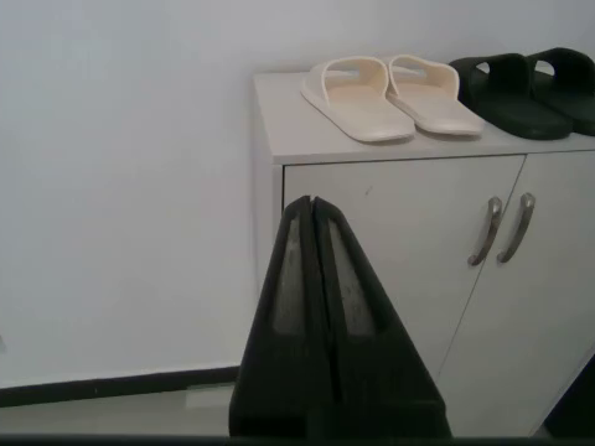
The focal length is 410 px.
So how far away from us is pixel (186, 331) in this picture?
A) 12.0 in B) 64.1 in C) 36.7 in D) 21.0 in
C
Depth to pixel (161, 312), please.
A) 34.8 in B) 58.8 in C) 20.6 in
A
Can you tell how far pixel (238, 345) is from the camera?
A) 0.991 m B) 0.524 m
A
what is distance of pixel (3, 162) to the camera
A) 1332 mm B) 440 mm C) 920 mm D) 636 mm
D
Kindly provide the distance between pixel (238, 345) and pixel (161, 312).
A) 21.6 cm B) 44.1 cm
A
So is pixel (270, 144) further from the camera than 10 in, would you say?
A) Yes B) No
A
